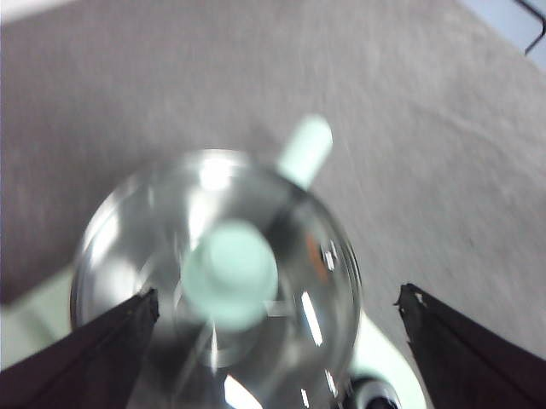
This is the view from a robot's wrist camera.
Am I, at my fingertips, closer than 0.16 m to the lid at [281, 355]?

yes

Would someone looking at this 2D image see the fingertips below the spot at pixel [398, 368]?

no

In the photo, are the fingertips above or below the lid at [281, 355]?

above

